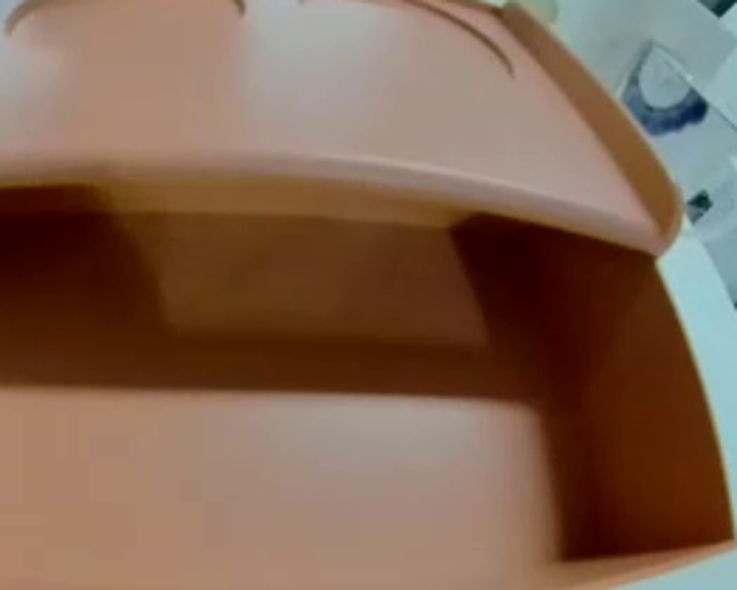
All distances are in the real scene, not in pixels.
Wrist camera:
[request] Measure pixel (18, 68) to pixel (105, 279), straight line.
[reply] about 0.075 m
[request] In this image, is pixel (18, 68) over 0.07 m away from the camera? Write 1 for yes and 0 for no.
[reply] 1
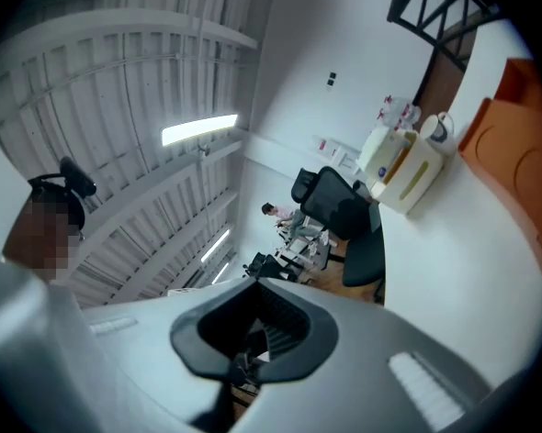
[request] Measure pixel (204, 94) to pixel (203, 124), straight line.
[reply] about 0.912 m
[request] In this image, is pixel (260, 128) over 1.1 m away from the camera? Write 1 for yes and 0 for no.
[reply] 1
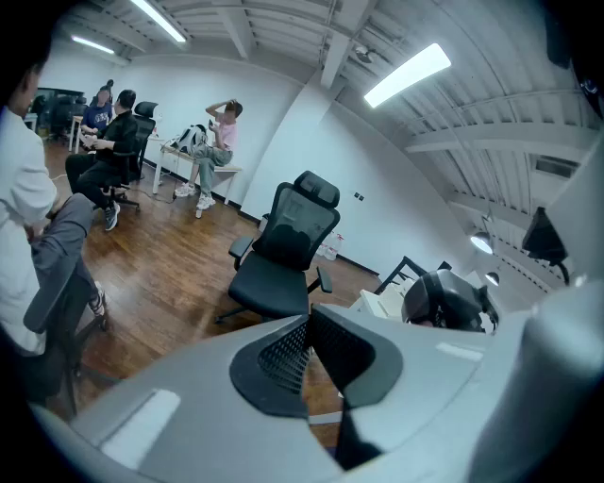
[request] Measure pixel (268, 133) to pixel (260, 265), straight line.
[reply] about 2.520 m
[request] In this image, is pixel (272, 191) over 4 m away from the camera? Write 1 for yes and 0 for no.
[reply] 0
